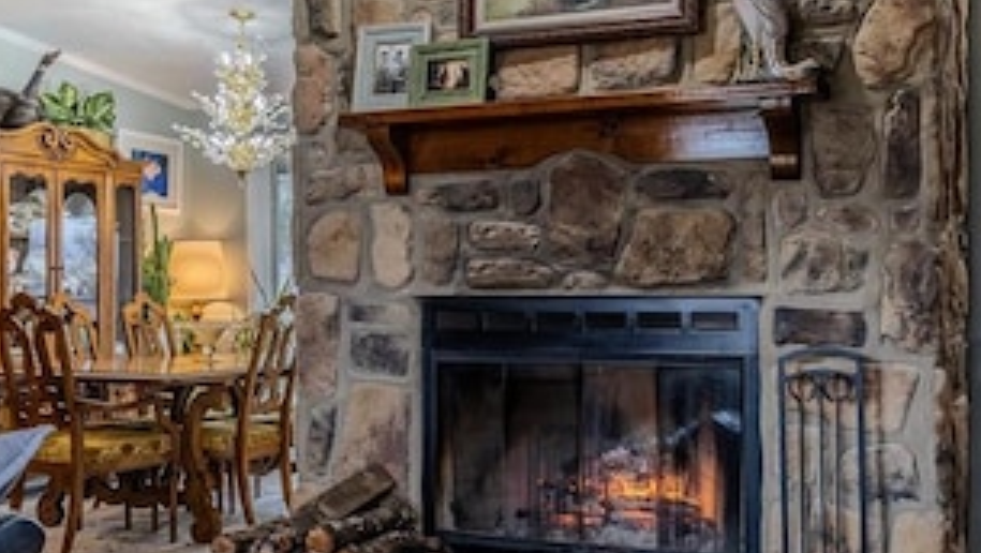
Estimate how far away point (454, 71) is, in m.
3.31
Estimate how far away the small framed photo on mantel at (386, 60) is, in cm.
343.9
